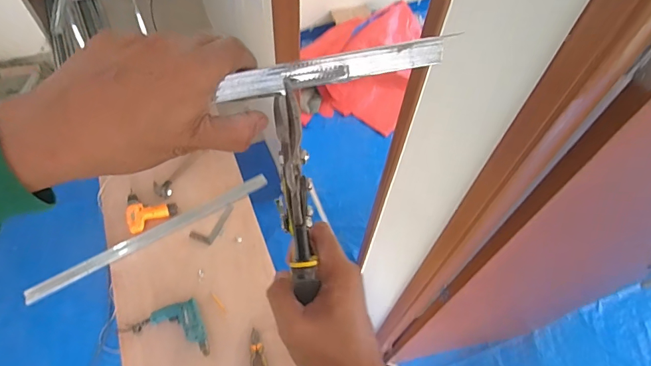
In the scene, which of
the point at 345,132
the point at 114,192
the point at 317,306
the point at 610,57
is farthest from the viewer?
the point at 345,132

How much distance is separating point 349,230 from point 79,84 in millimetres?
2203

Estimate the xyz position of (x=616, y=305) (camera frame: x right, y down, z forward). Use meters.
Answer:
(1.585, 0.667, 2.234)

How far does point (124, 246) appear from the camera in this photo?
5.076 feet

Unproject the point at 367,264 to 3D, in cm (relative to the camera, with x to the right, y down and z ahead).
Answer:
(14.8, 29.4, 144.0)

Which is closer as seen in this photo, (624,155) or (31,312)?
(624,155)

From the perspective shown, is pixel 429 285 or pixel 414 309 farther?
pixel 414 309

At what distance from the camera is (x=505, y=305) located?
6.398 feet

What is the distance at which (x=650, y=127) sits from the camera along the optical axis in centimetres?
110.0

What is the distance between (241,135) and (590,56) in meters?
0.409

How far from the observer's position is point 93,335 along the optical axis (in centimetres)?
216.3

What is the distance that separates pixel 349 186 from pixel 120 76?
2.398 metres

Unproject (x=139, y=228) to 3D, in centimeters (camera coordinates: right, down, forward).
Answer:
(-75.3, 18.6, 159.3)

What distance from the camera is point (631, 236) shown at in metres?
1.344

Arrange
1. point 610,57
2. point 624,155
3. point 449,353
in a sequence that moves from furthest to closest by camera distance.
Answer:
point 449,353 → point 624,155 → point 610,57

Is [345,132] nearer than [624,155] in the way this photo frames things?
No

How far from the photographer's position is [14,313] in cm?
206.2

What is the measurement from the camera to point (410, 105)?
83.7 cm

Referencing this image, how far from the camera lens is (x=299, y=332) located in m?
0.313

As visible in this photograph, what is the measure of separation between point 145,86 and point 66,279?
157.0cm

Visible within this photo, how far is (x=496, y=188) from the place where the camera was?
68.2 centimetres

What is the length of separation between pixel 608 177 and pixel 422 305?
28.65 inches

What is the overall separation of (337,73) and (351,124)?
258.7cm
